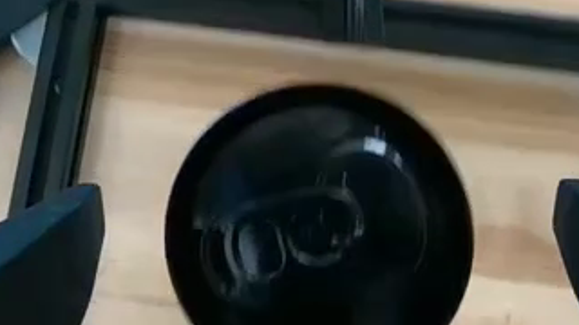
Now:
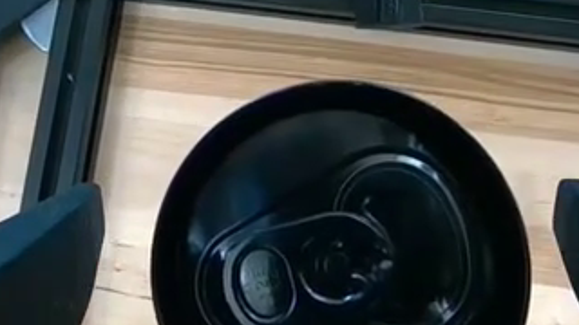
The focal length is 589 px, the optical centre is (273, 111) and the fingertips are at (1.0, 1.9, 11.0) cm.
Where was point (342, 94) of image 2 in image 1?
[320, 94]
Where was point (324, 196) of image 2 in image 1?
[308, 177]
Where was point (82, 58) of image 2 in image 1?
[68, 70]
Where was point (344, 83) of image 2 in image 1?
[319, 87]
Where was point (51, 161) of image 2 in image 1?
[38, 168]
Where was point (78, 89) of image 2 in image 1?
[65, 99]
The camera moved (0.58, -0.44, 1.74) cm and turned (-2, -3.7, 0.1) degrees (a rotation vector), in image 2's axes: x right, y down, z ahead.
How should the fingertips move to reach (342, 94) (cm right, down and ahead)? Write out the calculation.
Same point in image 1: (320, 94)
Lens distortion: small
Corrected for the turn = (320, 94) rotated by (2, 3.7, -0.1) degrees = (359, 73)
Disparity in y = 73 - 94 = -21 px
Pixels from centre = 73 - 111 = -38 px
Depth = (focal length · move down - pixels from centre · move ahead) / disparity = (589 · (-0.44) - (-38) · 1.74) / (-21) = (-259.16 - (-66.12)) / (-21) = -193.04 / (-21) = 9.2 cm
Right of the camera = (x - centre x) · depth / focal length = (342 - 273) · 9.2 / 589 = 1.1 cm
Down from the camera = (y - centre y) · depth / focal length = (94 - 111) · 9.2 / 589 = -0.3 cm
From the fingertips = (right, down, depth) - fingertips = (1.1, -0.3, 9.2) - (1.0, 1.9, 11.0) = (0.1, -2.2, -1.8) cm
Would closing now pinch that exact spot? no
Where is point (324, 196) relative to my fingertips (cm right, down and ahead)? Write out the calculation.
Same point in image 1: (308, 177)
Lens distortion: small
Corrected for the turn = (308, 177) rotated by (2, 3.7, -0.1) degrees = (346, 156)
Disparity in y = 156 - 196 = -40 px
Pixels from centre = 156 - 111 = 45 px
Depth = (focal length · move down - pixels from centre · move ahead) / disparity = (589 · (-0.44) - 45 · 1.74) / (-40) = (-259.16 - 78.3) / (-40) = -337.46 / (-40) = 8.4 cm
Right of the camera = (x - centre x) · depth / focal length = (324 - 273) · 8.4 / 589 = 0.7 cm
Down from the camera = (y - centre y) · depth / focal length = (196 - 111) · 8.4 / 589 = 1.2 cm
From the fingertips = (right, down, depth) - fingertips = (0.7, 1.2, 8.4) - (1.0, 1.9, 11.0) = (-0.3, -0.7, -2.6) cm
Would closing now pinch that exact spot? maybe
